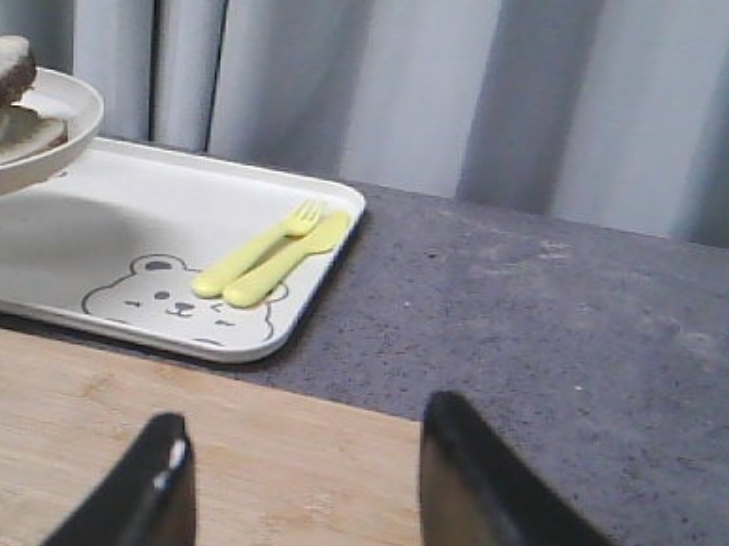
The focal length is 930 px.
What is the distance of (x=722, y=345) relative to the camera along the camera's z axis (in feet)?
1.958

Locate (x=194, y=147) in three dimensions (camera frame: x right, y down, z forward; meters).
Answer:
(-0.149, -0.110, 0.800)

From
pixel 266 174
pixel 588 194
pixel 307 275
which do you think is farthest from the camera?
pixel 588 194

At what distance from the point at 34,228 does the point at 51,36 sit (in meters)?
0.293

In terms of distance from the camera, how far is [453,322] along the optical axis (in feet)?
1.900

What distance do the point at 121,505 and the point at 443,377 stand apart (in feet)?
1.438

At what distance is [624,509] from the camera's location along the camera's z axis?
1.452ft

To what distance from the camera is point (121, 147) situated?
0.743 m

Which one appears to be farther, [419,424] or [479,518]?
[419,424]

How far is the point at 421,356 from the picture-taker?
537mm

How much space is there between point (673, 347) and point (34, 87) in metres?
0.438

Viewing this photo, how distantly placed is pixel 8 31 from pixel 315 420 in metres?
0.538

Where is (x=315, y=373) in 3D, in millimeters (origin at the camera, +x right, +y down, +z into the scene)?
(-27, 54, 504)

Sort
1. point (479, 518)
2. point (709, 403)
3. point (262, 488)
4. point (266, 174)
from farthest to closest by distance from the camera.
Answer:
point (266, 174)
point (709, 403)
point (262, 488)
point (479, 518)

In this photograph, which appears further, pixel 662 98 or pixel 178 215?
pixel 662 98

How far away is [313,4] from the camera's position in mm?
755

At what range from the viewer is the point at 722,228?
0.768m

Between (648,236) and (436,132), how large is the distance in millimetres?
186

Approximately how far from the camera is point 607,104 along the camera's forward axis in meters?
0.758

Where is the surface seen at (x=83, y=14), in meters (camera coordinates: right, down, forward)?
(-0.240, -0.222, 0.772)

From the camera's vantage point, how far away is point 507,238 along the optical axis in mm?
707

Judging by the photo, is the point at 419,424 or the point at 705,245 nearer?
the point at 419,424

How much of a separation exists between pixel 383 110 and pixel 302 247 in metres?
0.216
